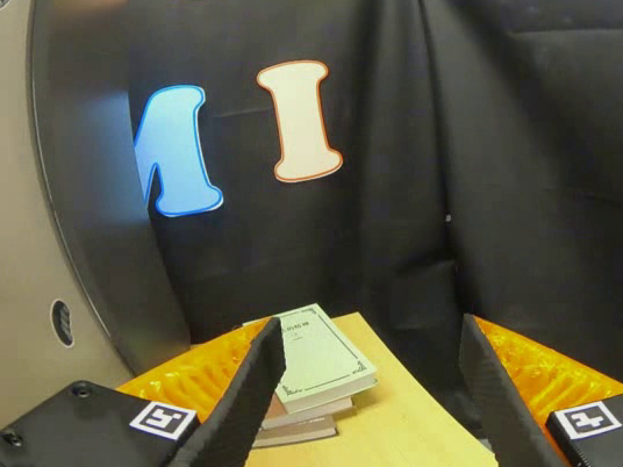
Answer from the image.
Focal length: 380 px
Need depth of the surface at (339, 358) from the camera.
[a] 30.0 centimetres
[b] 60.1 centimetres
b
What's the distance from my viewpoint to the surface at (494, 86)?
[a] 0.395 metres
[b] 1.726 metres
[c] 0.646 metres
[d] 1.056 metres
c
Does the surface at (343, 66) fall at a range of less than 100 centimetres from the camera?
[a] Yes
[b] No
a
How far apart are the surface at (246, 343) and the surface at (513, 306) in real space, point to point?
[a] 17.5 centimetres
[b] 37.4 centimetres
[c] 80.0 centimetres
c
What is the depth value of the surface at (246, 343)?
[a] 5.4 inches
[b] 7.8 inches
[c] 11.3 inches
a
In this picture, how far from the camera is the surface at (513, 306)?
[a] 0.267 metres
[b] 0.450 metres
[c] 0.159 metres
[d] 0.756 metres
d
